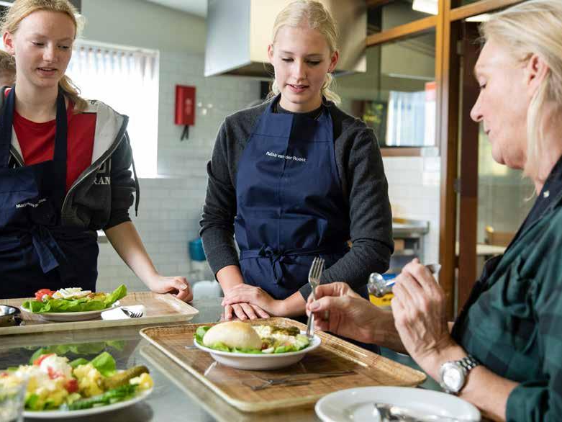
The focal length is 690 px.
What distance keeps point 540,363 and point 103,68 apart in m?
6.94

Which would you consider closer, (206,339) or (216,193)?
(206,339)

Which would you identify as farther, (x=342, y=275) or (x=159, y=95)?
(x=159, y=95)

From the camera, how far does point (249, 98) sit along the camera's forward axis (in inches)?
323

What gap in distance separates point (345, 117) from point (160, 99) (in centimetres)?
569

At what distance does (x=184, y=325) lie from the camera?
1773 millimetres

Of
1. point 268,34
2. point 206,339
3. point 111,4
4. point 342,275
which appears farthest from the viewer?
point 111,4

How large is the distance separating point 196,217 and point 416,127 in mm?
2853

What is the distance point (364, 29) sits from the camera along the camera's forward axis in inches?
239

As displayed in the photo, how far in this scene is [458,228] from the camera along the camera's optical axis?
17.7ft

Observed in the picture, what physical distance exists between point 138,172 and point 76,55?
1.40 meters

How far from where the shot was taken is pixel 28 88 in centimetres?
228

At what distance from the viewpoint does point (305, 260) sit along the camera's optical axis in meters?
2.14

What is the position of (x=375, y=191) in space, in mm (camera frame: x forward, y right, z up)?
(2114, 290, 60)

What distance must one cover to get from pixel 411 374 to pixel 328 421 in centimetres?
36

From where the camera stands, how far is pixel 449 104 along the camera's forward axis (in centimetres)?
536

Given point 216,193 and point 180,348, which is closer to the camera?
point 180,348

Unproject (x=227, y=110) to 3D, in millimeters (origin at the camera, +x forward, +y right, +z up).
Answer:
(8034, -626, 1164)

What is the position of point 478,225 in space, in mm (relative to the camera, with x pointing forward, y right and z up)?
(5536, 1577, -112)

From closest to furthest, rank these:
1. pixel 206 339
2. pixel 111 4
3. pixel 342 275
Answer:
pixel 206 339
pixel 342 275
pixel 111 4

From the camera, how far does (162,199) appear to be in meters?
7.50

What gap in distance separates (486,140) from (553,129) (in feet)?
15.1

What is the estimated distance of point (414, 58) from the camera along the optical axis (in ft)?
20.2
